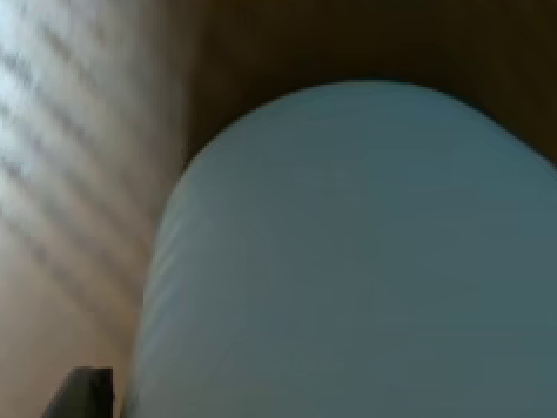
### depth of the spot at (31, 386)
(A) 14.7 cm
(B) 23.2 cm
A

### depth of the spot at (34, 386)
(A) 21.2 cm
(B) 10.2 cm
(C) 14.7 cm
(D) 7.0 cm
C

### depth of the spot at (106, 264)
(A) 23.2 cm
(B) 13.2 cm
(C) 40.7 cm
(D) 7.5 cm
B

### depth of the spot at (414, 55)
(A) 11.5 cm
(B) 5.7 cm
A

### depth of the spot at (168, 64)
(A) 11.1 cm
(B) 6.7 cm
A

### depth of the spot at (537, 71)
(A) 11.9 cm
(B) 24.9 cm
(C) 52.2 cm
A

